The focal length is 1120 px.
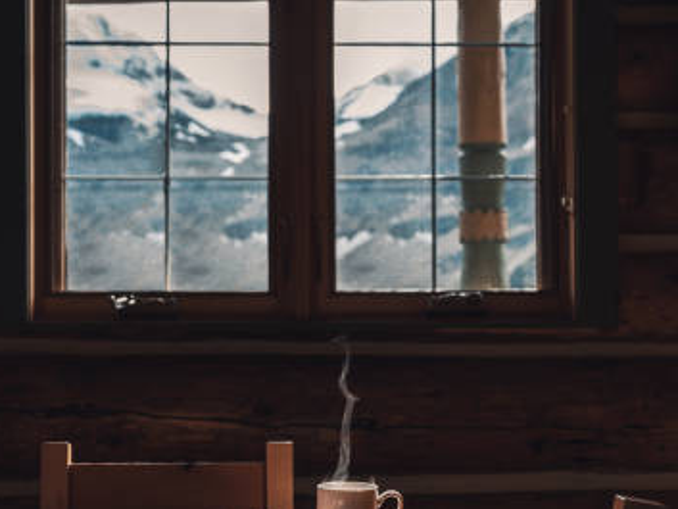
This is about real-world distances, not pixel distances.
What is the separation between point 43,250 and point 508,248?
1311 millimetres

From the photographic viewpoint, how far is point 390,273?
316 cm

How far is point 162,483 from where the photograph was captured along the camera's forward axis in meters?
2.10

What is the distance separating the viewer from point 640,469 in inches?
121

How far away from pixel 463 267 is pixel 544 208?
29cm

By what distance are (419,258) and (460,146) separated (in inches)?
13.4

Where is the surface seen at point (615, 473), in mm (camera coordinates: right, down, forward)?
(754, 597, 3053)

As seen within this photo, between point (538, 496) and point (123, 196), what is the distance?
1.42 m

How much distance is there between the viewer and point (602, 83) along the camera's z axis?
3069 millimetres

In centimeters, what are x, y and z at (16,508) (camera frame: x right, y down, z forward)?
(-87, 68, 300)

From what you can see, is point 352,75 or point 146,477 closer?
point 146,477

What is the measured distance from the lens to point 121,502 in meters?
2.08

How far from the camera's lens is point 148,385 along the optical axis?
3.03 metres

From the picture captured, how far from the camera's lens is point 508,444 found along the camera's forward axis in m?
3.05

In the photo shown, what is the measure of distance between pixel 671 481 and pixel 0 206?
77.7 inches

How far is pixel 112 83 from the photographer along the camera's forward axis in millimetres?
3159

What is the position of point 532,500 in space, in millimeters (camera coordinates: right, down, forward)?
(529, 671, 3053)

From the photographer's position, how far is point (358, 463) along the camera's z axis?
3.02 m

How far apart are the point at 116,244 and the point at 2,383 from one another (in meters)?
0.49
